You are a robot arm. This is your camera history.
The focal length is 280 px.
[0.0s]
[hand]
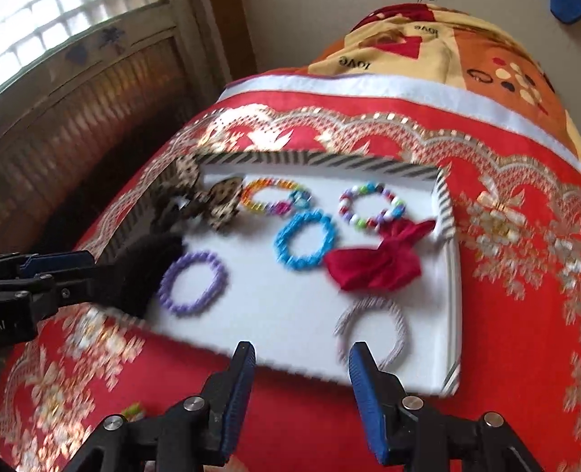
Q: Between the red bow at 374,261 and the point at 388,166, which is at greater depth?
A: point at 388,166
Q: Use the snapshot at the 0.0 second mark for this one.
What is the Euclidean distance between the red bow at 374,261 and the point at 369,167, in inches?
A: 5.0
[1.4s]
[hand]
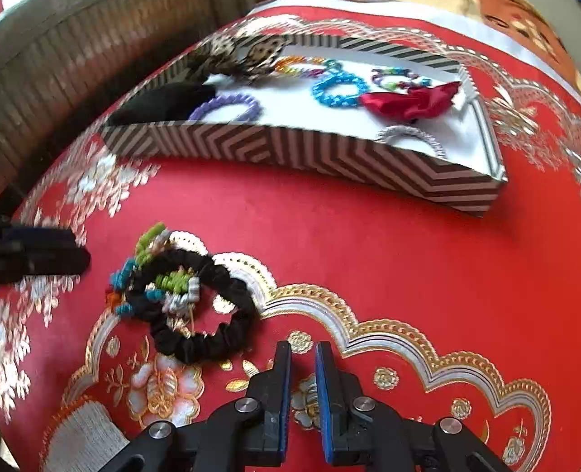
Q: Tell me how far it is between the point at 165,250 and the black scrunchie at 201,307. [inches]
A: 1.6
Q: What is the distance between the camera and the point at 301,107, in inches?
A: 9.2
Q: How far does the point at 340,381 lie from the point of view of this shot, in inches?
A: 3.3
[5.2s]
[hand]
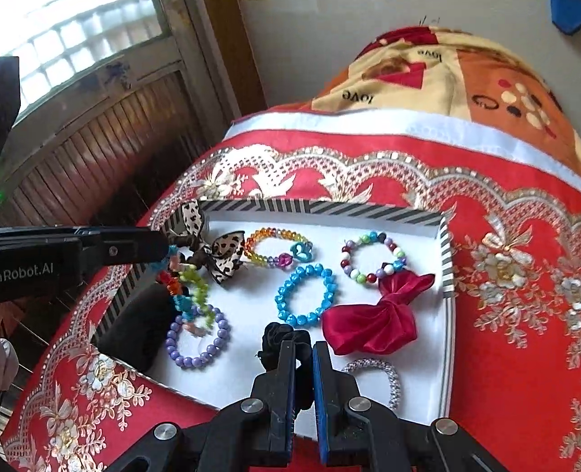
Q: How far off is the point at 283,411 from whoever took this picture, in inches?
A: 2.7
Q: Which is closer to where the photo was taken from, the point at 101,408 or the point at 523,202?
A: point at 101,408
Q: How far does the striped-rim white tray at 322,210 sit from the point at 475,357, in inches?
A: 8.4
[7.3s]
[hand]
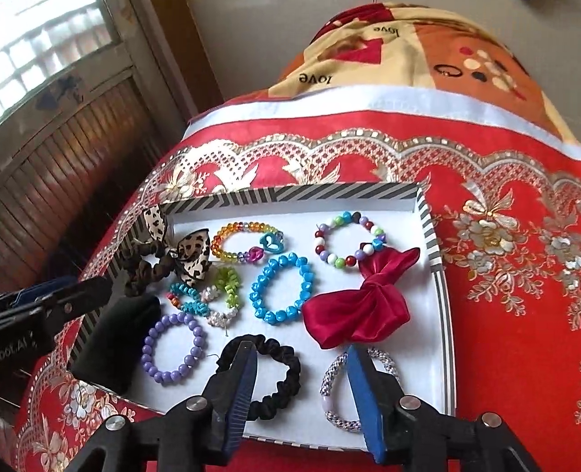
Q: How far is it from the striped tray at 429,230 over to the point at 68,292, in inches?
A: 10.1
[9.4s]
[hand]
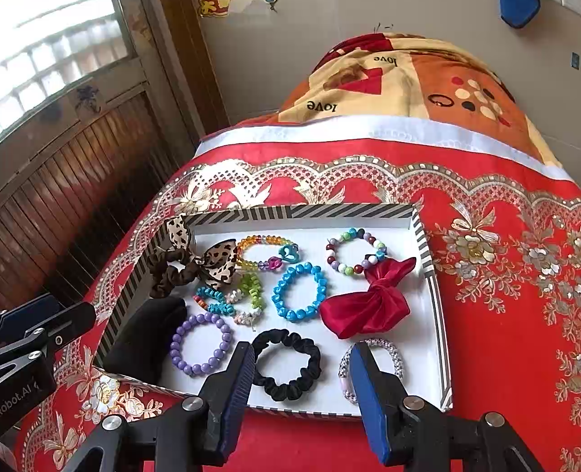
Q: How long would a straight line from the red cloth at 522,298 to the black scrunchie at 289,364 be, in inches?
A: 10.1
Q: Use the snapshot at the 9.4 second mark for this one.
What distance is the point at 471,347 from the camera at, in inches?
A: 7.8
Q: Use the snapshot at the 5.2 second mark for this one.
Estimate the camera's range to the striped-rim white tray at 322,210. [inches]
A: 12.1
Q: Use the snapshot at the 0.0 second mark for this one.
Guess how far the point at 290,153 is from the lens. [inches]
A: 12.1
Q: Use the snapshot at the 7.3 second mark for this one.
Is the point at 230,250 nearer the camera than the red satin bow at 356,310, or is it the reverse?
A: red satin bow at 356,310
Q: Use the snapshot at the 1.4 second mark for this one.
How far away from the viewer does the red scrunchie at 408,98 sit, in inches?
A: 7.6
